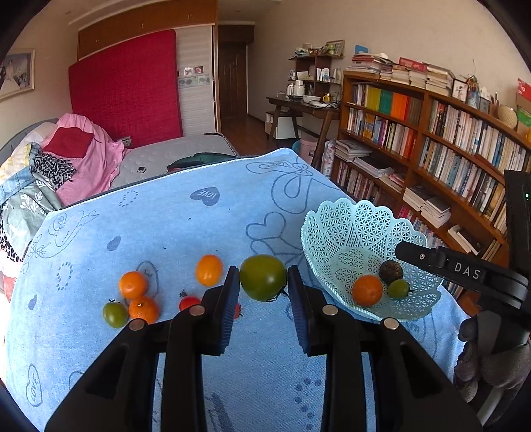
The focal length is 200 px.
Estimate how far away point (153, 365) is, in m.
0.055
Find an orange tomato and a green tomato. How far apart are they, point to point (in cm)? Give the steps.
Orange tomato: at (209, 270), depth ≈ 24.3 cm
Green tomato: at (262, 273), depth ≈ 11.5 cm
Offset across the image ≈ 7.5 cm
Depth offset = 24.3 - 11.5 = 12.8 cm
Distance = √(offset across the image² + depth offset²) = √(7.5² + 12.8²) = 14.8 cm
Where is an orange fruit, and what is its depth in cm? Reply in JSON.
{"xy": [367, 288], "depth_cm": 20.3}
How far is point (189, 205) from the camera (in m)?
0.392
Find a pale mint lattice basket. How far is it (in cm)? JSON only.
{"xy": [347, 239], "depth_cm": 30.6}
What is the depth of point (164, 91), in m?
2.190
